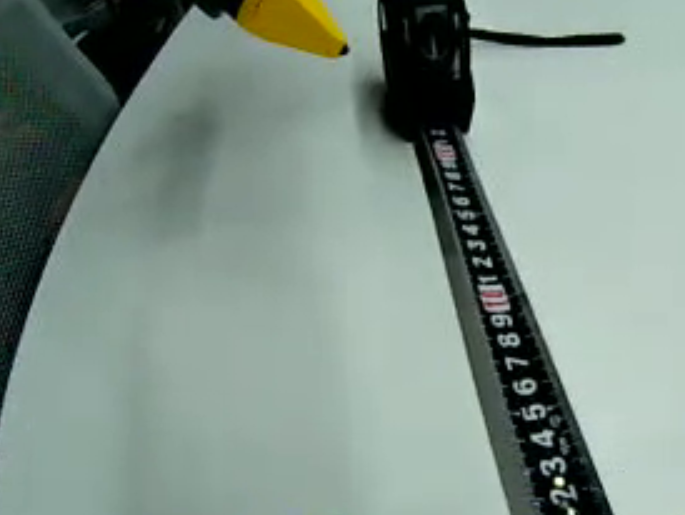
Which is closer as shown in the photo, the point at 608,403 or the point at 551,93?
the point at 608,403

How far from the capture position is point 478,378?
0.594 feet

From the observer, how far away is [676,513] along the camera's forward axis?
0.131m

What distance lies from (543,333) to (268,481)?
117mm

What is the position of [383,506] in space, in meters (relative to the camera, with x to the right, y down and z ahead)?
(0.009, 0.081, 0.160)

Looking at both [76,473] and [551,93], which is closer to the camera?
[76,473]

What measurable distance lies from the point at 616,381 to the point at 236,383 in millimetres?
146

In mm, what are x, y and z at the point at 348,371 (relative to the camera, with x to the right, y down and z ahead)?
(1, 43, 199)

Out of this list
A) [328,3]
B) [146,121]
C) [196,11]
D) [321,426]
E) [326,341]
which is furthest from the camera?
[196,11]

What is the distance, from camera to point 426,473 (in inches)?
6.48

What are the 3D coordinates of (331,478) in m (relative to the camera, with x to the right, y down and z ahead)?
(-0.007, 0.074, 0.171)

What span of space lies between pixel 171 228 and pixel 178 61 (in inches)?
9.97

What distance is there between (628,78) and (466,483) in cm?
29.2

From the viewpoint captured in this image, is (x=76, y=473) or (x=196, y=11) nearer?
(x=76, y=473)

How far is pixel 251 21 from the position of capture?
0.625ft

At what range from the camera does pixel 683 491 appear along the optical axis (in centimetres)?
13.5

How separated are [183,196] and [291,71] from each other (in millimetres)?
146

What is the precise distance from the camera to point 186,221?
0.285 metres

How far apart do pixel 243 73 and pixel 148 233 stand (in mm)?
180

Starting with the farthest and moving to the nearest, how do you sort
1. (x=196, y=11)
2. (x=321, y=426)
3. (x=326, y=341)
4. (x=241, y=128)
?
(x=196, y=11), (x=241, y=128), (x=326, y=341), (x=321, y=426)

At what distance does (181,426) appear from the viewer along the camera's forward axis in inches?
7.76

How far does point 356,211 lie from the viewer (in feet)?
0.854

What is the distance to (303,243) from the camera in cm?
25.2
